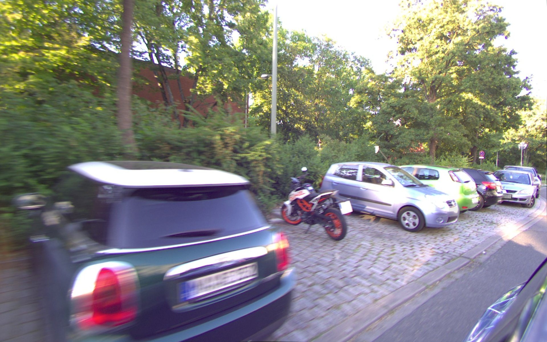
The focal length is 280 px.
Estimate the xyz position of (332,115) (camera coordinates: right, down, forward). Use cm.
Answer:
(654, -526, 2958)

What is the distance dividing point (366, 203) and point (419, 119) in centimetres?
1024

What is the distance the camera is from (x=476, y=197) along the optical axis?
822 cm

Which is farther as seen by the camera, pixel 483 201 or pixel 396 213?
pixel 483 201

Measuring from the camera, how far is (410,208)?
647cm

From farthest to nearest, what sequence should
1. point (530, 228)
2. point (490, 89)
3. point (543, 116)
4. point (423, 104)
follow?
point (543, 116) → point (423, 104) → point (490, 89) → point (530, 228)

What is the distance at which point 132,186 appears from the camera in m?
1.76

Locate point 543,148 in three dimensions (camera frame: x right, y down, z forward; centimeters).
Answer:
(4064, -283, 4205)

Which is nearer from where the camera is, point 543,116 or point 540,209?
point 540,209

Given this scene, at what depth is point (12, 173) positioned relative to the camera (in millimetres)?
4180

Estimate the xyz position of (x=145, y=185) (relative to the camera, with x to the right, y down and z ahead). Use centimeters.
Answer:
(-80, 11, 181)

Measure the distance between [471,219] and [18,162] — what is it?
34.6 feet

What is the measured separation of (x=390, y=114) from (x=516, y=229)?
889 cm

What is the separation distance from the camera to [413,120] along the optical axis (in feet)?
49.5

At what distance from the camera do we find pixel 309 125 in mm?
28317

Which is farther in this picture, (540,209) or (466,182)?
(540,209)

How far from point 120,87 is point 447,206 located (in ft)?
24.4

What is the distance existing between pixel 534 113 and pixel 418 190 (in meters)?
49.2

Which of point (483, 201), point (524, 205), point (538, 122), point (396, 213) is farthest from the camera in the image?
point (538, 122)

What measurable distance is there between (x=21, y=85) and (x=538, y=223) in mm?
18942

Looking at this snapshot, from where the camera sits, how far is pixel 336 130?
114ft

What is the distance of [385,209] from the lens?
6.97m

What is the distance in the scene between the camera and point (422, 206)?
20.6ft
